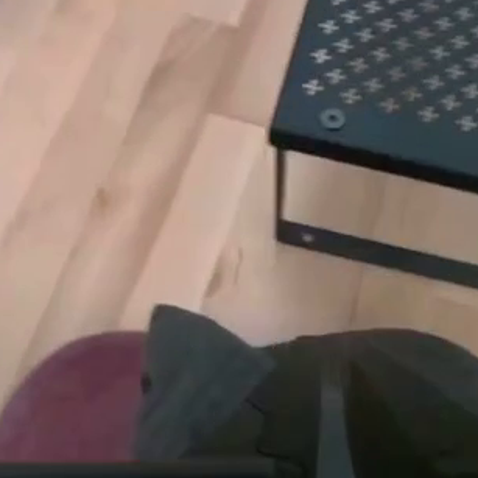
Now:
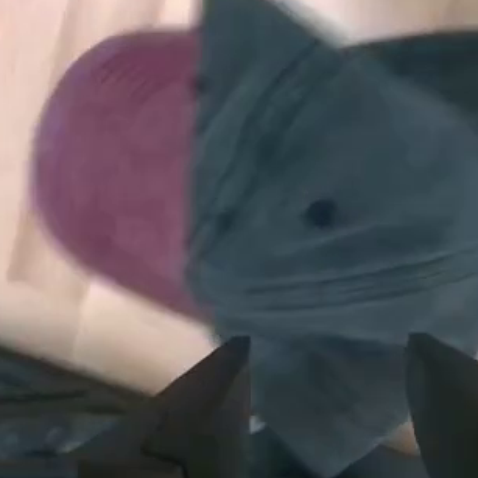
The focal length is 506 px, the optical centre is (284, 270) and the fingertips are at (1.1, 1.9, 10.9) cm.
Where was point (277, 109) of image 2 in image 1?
[208, 402]
